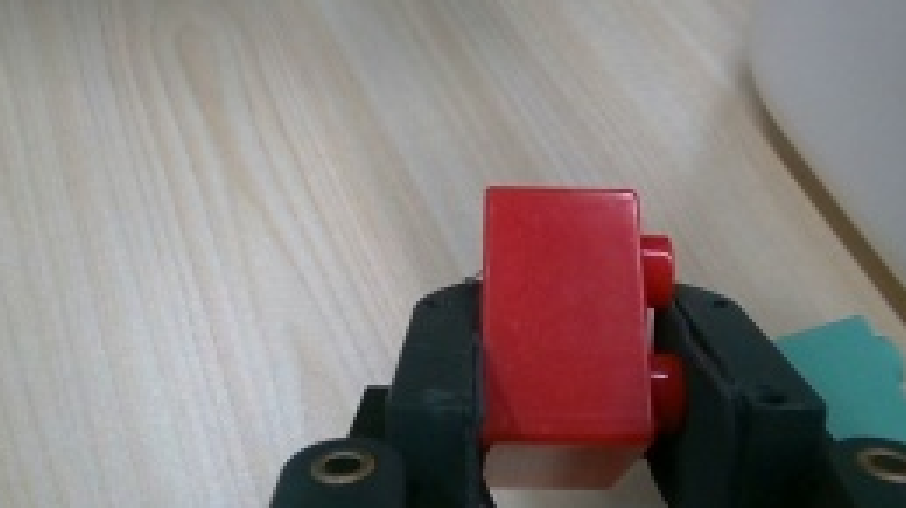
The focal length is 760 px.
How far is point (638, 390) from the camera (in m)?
0.089
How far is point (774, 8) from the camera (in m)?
0.155
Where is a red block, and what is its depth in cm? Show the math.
Location: (578, 275)
Endpoints: (582, 190), (582, 488)
Size in pixels = 488 - 190 = 298 px
Real size ~ 3.9 cm
Distance from the camera = focal length * real size / size in pixels = 760 * 3.9 / 298 = 9.9 cm
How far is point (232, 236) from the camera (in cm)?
17.6
